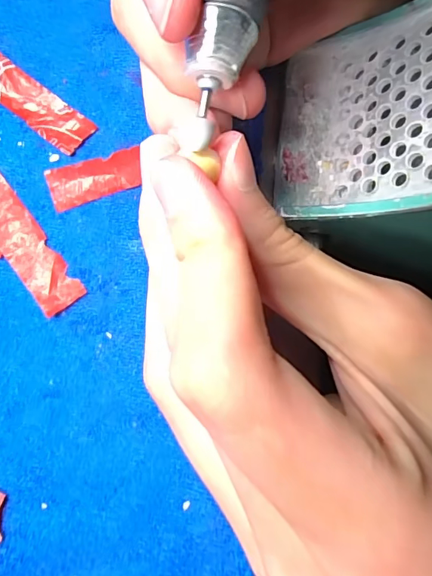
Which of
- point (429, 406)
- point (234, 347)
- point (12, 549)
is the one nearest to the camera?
point (234, 347)

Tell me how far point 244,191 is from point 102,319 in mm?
76

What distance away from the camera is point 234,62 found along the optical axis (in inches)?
3.75

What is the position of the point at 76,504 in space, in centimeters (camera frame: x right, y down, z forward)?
(-4.3, 6.4, 14.7)

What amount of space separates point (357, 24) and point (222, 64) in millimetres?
91

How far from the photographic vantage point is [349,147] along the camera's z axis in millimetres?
157

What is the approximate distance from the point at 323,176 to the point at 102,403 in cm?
10.8

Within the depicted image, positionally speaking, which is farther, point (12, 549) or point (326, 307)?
point (12, 549)

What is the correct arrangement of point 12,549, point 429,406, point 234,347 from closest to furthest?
point 234,347
point 429,406
point 12,549

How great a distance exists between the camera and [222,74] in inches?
3.77

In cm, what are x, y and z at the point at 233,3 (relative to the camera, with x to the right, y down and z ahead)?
(0.4, -6.2, 9.0)

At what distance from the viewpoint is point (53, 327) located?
15.4cm

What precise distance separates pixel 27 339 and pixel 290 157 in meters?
0.11

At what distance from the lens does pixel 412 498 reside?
0.270 ft

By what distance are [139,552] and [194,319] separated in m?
0.10

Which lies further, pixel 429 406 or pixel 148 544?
pixel 148 544

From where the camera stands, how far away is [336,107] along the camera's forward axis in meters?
0.16

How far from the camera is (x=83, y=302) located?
0.16 meters

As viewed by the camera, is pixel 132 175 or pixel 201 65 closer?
pixel 201 65

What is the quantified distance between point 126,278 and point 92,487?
0.217 feet

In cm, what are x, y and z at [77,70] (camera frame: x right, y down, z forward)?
(-5.6, -8.8, 16.7)

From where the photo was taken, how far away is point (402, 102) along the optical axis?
144mm

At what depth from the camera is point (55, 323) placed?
15.4cm
